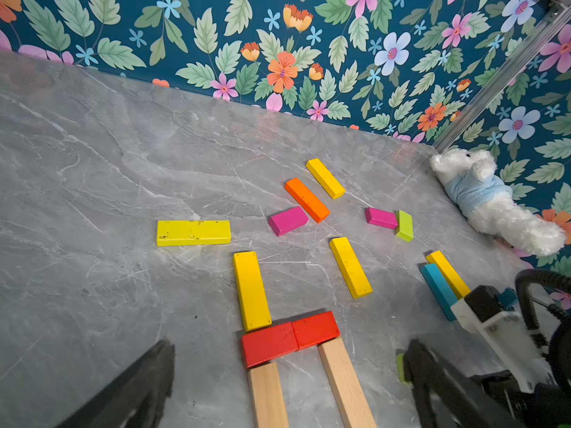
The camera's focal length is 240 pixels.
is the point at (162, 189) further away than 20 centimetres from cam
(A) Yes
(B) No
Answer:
A
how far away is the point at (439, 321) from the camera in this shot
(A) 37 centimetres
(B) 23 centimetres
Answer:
A
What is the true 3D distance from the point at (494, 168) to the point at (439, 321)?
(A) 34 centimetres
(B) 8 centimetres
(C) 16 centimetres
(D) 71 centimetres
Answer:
A
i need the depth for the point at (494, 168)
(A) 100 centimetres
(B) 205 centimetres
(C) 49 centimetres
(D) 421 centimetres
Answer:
C
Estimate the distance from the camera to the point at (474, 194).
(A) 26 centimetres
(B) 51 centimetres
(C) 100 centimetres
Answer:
B
